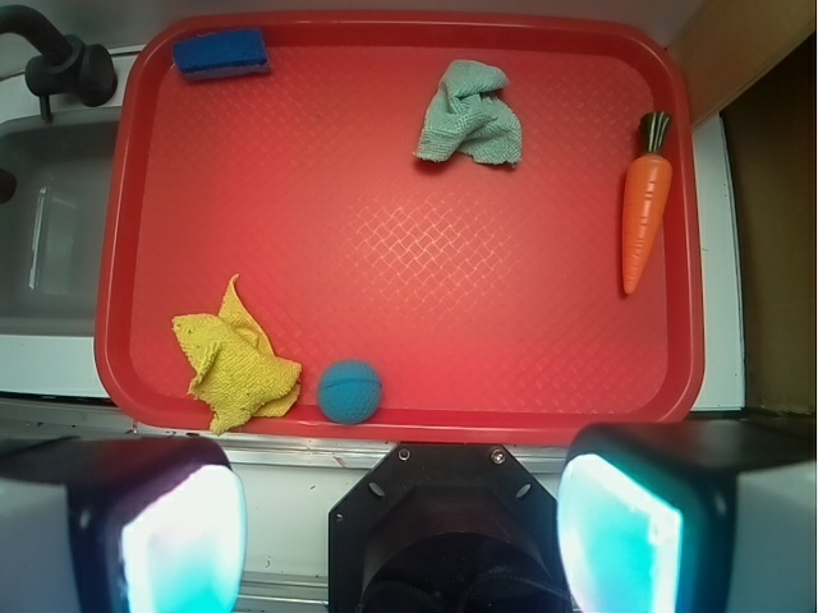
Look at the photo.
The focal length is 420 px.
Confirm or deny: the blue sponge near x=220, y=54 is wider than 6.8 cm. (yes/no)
no
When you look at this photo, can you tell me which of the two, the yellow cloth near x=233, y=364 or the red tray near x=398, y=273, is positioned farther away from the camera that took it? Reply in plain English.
In terms of distance to the camera, between the yellow cloth near x=233, y=364 and the red tray near x=398, y=273 the larger belongs to the red tray.
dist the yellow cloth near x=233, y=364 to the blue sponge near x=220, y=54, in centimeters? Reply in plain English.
In the real scene, the yellow cloth near x=233, y=364 and the blue sponge near x=220, y=54 are separated by 23.1 cm, point to point.
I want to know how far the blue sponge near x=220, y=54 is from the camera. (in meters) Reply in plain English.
The z-distance from the camera to the blue sponge near x=220, y=54 is 0.299 m.
